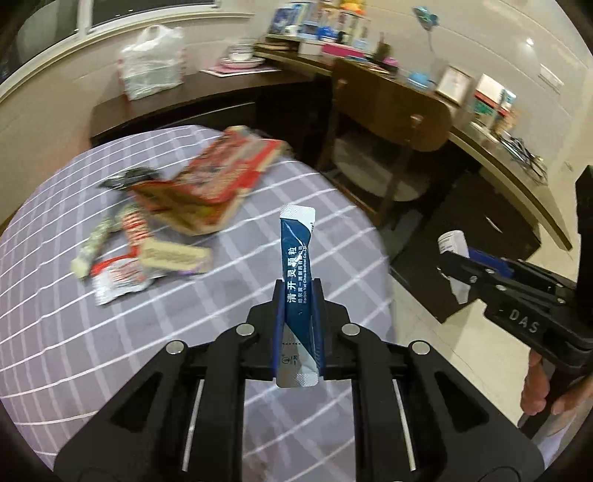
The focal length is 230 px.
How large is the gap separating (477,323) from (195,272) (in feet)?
4.612

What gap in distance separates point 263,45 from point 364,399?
4.072 feet

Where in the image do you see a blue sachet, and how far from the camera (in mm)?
(297,267), 105 mm

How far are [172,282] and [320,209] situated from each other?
0.160m

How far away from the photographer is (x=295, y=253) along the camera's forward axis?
0.352ft

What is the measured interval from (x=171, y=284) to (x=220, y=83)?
82.9 cm

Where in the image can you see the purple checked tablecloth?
(111, 334)

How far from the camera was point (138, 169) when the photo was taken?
185mm

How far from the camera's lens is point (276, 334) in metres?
0.074

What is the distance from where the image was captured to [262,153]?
265 millimetres

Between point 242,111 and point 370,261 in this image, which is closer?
point 370,261

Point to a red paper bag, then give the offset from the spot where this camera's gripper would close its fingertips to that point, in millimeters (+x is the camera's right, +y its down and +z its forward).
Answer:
(219,182), offset (-81, -82, 93)

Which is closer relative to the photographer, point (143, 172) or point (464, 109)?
point (143, 172)

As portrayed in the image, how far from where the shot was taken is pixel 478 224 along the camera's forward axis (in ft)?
1.994

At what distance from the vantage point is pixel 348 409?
120 millimetres

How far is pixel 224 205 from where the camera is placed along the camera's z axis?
0.211 metres

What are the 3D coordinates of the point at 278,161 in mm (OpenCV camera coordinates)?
(-25, -85, 283)

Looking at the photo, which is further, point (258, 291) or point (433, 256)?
point (433, 256)

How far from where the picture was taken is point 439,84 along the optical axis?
0.917 meters

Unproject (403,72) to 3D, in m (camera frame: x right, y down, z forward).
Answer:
(0.662, -0.974, 1.075)
